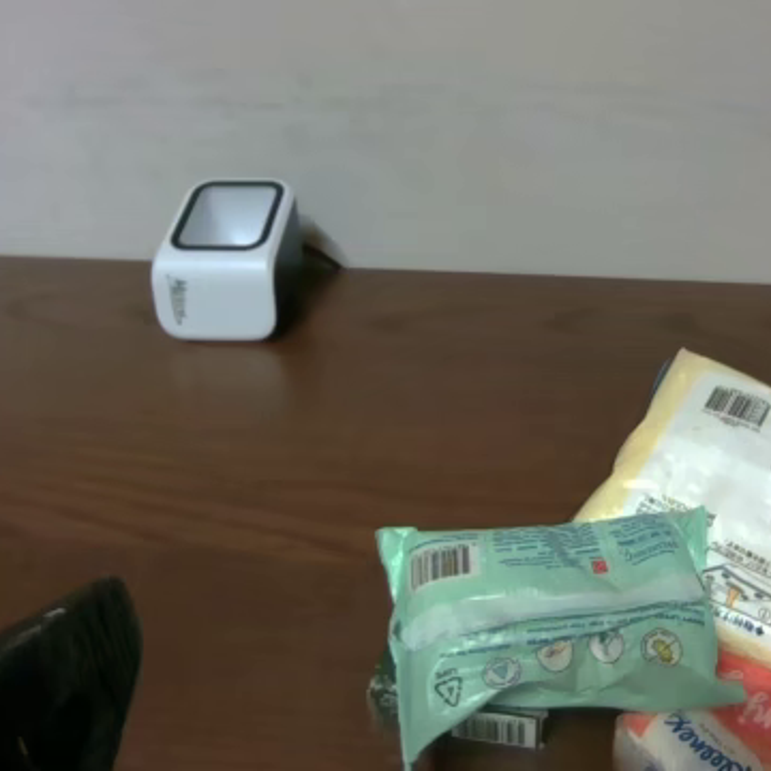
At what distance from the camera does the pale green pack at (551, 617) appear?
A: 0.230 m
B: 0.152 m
A
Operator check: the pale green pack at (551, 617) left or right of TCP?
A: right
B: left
A
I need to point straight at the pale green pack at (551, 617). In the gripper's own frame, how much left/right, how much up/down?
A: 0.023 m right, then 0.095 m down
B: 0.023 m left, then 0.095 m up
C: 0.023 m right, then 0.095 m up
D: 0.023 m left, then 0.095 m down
A
